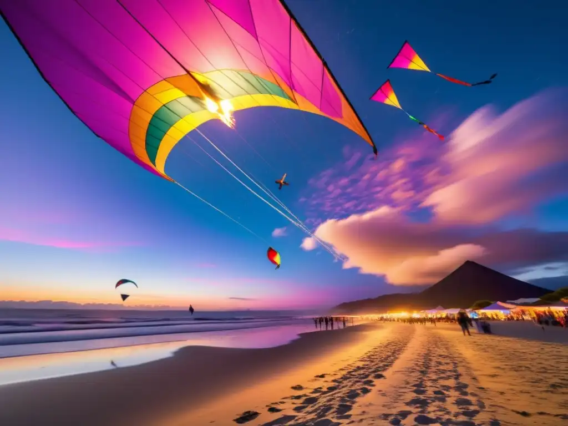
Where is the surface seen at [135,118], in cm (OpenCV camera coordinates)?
(-338, -215, 571)

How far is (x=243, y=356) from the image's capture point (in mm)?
11883

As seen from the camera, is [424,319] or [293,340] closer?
[293,340]

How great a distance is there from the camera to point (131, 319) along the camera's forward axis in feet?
171

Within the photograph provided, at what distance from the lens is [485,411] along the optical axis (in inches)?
154

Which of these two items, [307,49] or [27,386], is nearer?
[307,49]

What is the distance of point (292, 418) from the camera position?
13.4 ft

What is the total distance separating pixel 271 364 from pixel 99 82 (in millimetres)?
10334

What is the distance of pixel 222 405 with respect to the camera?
5270 mm

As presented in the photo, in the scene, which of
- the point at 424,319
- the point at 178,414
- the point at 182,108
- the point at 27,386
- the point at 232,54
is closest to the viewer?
the point at 232,54

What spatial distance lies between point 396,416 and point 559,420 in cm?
217

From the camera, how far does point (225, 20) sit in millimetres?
3590

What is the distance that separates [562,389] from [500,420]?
8.39 ft

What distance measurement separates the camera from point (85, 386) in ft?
23.1

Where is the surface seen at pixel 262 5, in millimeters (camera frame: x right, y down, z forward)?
(-259, -2521, 3051)

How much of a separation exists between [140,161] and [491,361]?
1223 centimetres

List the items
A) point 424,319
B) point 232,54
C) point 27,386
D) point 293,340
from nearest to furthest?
1. point 232,54
2. point 27,386
3. point 293,340
4. point 424,319

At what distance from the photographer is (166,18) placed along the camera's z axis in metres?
3.65

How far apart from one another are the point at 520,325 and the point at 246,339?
83.0 feet

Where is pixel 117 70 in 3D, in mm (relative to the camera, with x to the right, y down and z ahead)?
(-3030, -2595, 4586)

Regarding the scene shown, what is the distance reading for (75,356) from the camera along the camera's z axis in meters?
12.1

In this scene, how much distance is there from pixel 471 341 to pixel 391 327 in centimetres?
1987

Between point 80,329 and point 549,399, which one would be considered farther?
point 80,329
